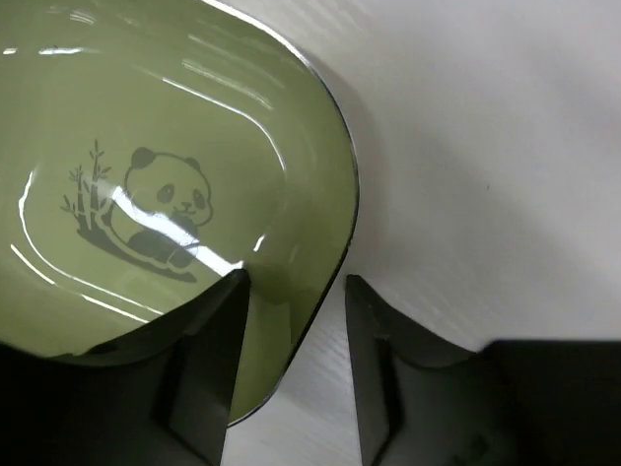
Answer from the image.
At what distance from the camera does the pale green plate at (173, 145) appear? 13.9 centimetres.
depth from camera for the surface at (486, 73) 12.5 centimetres.
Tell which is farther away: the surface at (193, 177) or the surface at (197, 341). The surface at (193, 177).
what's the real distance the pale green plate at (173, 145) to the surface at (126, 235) 4.3 centimetres.
